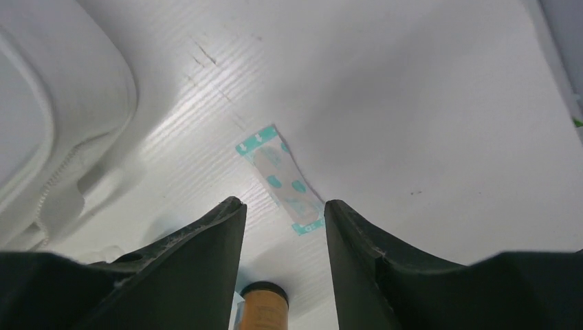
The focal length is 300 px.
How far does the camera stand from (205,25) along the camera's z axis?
0.197 meters

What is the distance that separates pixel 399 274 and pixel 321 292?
0.237 meters

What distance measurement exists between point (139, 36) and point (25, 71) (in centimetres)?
8.8

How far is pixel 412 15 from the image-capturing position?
0.642 feet

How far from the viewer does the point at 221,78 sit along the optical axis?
20.8cm

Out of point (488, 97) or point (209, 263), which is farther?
point (488, 97)

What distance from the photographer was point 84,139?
161 mm

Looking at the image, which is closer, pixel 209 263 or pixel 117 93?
pixel 209 263

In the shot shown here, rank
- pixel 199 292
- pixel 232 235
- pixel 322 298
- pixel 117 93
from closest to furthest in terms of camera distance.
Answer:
pixel 199 292 → pixel 232 235 → pixel 117 93 → pixel 322 298

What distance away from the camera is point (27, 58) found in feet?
0.412

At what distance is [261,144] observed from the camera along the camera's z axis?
223 millimetres

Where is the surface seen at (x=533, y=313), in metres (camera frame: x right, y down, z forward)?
(0.025, 0.015, 0.030)

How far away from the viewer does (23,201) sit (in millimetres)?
152

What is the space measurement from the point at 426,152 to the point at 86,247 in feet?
0.958

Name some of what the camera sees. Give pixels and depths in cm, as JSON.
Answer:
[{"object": "kit", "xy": [62, 89], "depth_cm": 13.7}, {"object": "teal-dotted plaster strip", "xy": [279, 175], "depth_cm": 23.2}]

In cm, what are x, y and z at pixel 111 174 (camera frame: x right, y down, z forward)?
(-13.9, 0.9, 23.0)

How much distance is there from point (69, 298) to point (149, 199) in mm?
218

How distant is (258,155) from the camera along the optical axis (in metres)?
0.226
